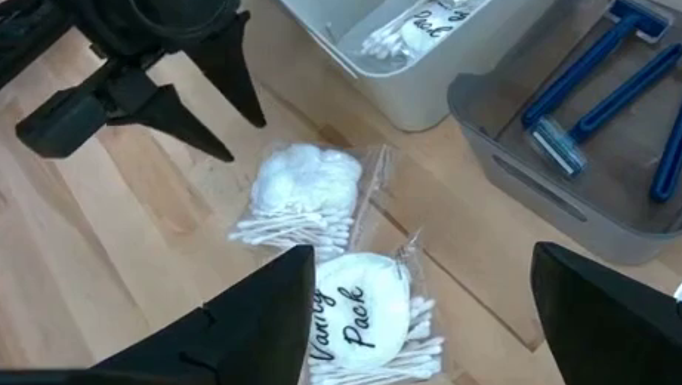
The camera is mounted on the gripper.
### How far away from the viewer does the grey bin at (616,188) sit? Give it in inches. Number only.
11

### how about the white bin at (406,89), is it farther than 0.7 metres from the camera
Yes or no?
No.

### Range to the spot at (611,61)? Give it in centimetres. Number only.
31

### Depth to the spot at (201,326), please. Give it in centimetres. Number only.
7

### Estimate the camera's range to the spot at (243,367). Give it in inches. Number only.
3

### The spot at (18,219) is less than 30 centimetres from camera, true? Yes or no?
No.

